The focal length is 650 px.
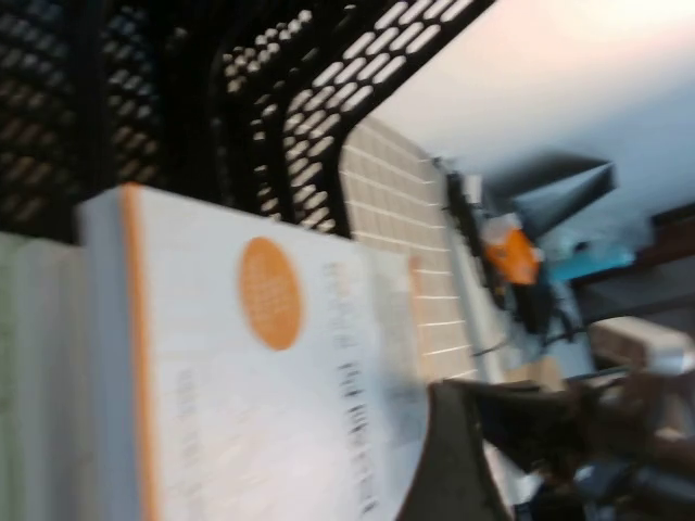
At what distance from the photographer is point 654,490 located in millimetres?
409

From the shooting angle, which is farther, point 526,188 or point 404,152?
point 526,188

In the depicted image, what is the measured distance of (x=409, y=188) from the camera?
101.4 centimetres

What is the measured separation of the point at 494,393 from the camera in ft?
1.430

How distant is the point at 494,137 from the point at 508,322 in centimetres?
35.0

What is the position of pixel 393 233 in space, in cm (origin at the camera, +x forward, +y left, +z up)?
(89.5, -6.9, 4.8)

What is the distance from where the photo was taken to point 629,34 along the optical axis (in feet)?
2.772

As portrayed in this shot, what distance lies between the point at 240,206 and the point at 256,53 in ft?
0.390

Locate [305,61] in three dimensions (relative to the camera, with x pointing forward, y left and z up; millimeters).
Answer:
(485, 28, 153)

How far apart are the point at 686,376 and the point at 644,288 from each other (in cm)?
172.1

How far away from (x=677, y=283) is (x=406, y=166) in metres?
1.275

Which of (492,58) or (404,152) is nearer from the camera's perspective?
(492,58)

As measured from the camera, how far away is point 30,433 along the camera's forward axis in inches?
10.82

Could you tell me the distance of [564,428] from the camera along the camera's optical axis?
0.420m

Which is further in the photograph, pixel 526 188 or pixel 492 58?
pixel 526 188

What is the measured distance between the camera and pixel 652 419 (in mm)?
416

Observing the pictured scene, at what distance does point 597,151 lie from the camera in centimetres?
123.4

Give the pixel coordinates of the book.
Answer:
(270, 381)

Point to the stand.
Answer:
[162,98]
